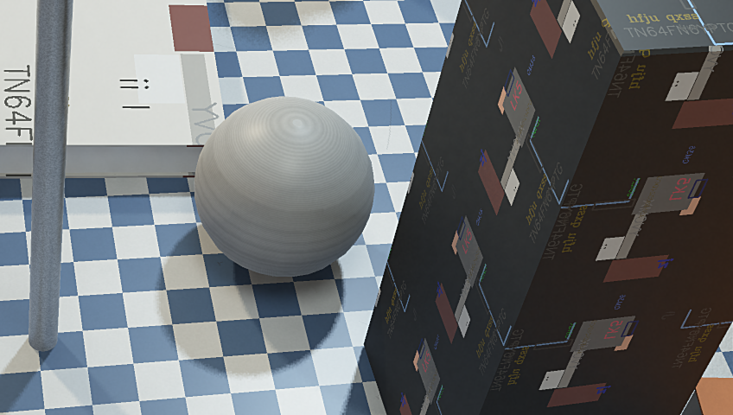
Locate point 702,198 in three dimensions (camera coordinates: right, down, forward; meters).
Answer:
(0.076, -0.002, 0.346)

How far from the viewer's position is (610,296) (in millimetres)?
367

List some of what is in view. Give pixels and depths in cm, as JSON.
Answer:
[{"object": "ball", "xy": [283, 187], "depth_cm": 45.5}]

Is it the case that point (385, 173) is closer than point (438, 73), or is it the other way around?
point (385, 173)

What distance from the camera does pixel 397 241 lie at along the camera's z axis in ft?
1.450

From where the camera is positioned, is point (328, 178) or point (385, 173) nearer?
point (328, 178)

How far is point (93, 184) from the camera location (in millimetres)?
508

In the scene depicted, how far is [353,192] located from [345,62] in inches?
4.59

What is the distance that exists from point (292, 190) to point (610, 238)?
132mm

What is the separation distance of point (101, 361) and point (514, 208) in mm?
160

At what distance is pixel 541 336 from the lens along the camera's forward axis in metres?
0.372

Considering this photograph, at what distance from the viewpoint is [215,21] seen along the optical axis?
0.574 m

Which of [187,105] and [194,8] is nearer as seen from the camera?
[187,105]

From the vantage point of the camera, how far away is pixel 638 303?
372 millimetres

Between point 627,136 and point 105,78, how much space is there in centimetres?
24.6

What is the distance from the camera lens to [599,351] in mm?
384

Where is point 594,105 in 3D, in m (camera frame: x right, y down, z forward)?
(0.047, -0.021, 0.315)

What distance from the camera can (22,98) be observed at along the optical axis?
0.507 metres
